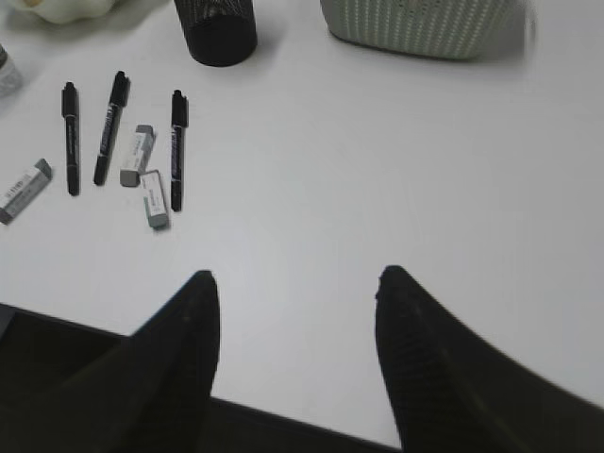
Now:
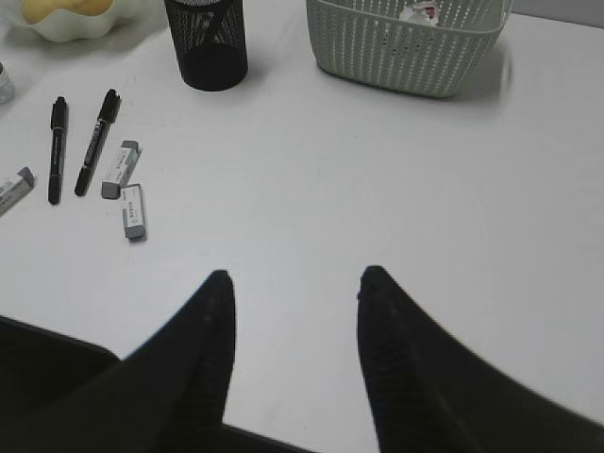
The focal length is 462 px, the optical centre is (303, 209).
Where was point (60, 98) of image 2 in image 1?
[69, 84]
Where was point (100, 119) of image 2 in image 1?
[111, 104]
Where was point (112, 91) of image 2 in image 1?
[121, 73]
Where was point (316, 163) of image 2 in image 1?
[335, 138]
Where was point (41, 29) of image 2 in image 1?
[41, 11]
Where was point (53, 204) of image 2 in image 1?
[73, 195]
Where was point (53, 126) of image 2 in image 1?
[64, 114]
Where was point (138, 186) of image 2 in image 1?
[156, 172]
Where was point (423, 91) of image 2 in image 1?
[443, 53]
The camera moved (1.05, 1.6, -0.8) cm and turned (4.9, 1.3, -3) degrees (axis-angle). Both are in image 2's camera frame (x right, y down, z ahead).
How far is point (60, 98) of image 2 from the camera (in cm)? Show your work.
In image 1: (69, 84)
Lens distortion: small
With the camera's turn undone = (69, 84) rotated by (-4.9, -1.3, 3) degrees = (66, 112)
Parallax in y = 112 - 98 = 14 px
Pixels from centre = 112 - 209 = -97 px
Depth = (focal length * move down - pixels from centre * move ahead) / parallax = (462 * 1.6 - (-97) * (-0.8)) / 14 = (739.2 - 77.6) / 14 = 661.6 / 14 = 47.3 cm
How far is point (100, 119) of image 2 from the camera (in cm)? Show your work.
In image 1: (111, 104)
Lens distortion: small
With the camera's turn undone = (111, 104) rotated by (-4.9, -1.3, 3) degrees = (107, 134)
Parallax in y = 134 - 119 = 15 px
Pixels from centre = 134 - 209 = -75 px
Depth = (focal length * move down - pixels from centre * move ahead) / parallax = (462 * 1.6 - (-75) * (-0.8)) / 15 = (739.2 - 60) / 15 = 679.2 / 15 = 45.3 cm
